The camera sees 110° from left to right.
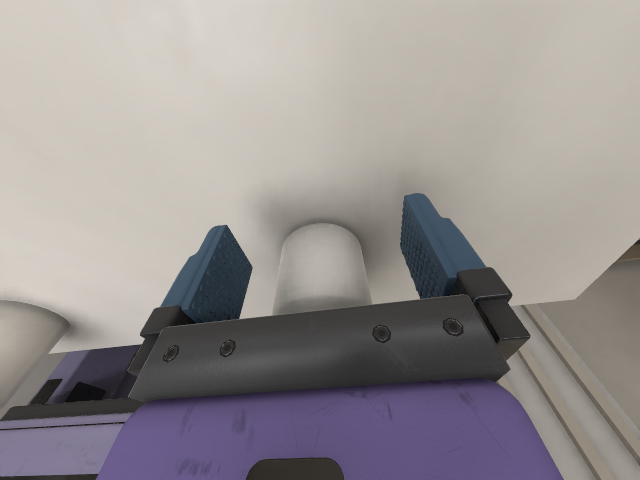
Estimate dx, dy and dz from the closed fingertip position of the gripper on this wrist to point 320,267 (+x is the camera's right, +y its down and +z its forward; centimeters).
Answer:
(0.1, 2.0, 1.2)

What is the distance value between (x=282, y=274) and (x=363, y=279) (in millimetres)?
56

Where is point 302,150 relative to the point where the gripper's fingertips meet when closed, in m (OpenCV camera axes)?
(-0.010, -0.054, 0.010)

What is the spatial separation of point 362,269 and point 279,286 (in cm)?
6.0

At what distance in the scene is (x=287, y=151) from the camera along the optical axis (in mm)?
142

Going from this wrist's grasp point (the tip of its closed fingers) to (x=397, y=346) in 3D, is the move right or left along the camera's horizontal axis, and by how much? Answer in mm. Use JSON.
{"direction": "right", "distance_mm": 20}

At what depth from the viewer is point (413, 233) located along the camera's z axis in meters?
0.104

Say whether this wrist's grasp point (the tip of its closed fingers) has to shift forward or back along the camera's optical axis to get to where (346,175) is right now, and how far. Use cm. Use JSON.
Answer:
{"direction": "forward", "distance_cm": 2.2}

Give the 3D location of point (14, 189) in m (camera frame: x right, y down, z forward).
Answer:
(-0.214, -0.035, 0.158)

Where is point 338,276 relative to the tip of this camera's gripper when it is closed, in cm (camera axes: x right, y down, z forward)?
(1.3, 2.5, 0.9)

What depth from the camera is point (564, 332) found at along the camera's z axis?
109.8 cm

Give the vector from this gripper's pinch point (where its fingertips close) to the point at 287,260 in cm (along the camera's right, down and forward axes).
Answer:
(-2.2, 1.7, 3.1)

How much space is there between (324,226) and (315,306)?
0.220ft

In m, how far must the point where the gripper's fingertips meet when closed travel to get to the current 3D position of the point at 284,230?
0.062

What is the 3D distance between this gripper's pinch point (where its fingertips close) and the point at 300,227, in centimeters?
5.6

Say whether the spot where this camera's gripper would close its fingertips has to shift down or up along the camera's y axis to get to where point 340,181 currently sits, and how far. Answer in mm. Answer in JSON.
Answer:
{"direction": "up", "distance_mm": 38}

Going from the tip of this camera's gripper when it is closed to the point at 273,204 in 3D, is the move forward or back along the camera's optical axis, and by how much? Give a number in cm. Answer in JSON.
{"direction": "forward", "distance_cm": 3.8}

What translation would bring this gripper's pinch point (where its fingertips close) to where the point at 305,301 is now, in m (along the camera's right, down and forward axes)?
(-0.007, 0.038, -0.002)

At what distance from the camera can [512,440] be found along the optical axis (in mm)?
40

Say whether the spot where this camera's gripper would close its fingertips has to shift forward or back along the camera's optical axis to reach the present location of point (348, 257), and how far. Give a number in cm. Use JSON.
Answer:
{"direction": "forward", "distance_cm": 2.5}
